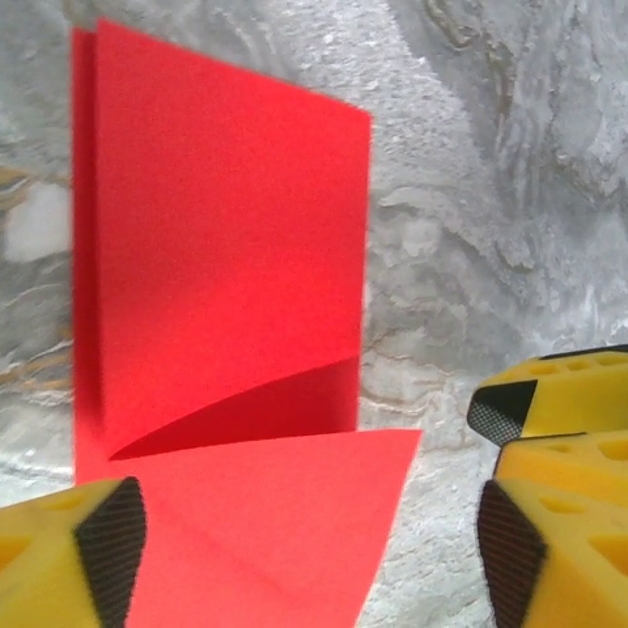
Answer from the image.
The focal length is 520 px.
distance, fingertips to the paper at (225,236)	7.9 cm
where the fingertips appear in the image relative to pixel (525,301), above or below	below
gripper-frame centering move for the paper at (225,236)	left: 2.4 cm, then up: 3.0 cm
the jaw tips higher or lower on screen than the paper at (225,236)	lower
